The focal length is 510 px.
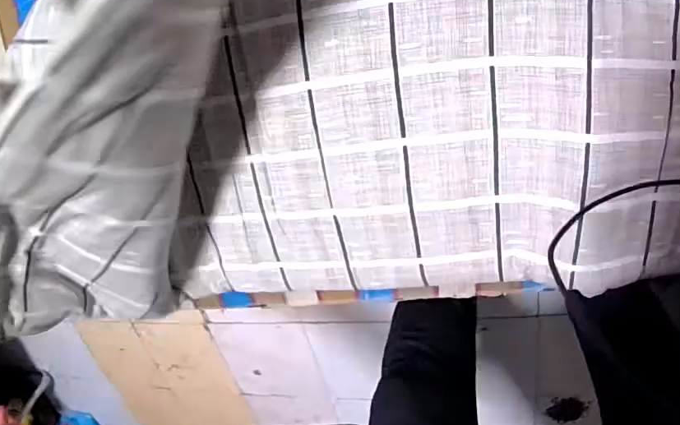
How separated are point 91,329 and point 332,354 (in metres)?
0.938

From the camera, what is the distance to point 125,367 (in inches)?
68.41

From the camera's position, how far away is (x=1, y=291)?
49.9 centimetres

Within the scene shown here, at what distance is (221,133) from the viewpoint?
603mm

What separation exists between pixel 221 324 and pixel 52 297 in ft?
2.962

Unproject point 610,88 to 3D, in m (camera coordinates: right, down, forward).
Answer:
(0.262, -0.129, 0.439)

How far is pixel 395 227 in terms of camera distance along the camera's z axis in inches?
23.57

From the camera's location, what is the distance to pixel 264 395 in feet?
5.237

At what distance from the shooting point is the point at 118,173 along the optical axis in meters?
0.415

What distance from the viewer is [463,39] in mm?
476

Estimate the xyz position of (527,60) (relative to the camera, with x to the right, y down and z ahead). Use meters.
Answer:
(0.180, -0.155, 0.463)

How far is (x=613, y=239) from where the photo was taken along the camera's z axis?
510 millimetres

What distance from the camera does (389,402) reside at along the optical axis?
0.616 meters

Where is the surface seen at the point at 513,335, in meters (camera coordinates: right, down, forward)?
(0.433, 0.311, 1.195)
